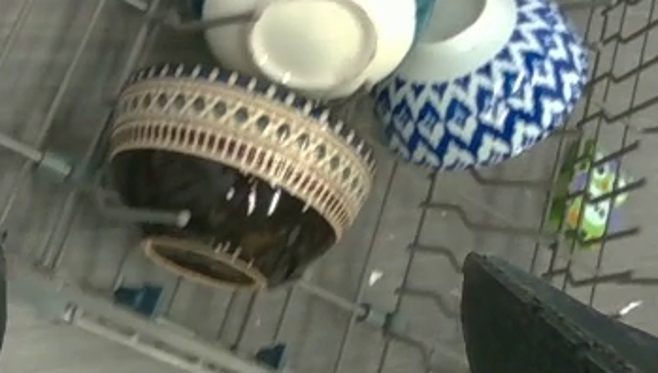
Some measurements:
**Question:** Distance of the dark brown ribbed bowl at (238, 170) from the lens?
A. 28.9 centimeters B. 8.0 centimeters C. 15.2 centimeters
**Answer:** A. 28.9 centimeters

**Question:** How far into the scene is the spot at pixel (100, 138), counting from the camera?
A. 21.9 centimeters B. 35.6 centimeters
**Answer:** B. 35.6 centimeters

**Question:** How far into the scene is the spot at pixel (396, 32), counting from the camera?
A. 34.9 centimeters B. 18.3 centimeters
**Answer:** A. 34.9 centimeters

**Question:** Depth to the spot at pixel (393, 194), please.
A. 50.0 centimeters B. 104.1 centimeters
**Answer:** A. 50.0 centimeters

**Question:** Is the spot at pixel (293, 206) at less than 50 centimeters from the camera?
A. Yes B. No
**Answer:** A. Yes

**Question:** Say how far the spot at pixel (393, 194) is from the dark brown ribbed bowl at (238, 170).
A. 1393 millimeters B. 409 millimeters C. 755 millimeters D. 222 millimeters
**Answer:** D. 222 millimeters

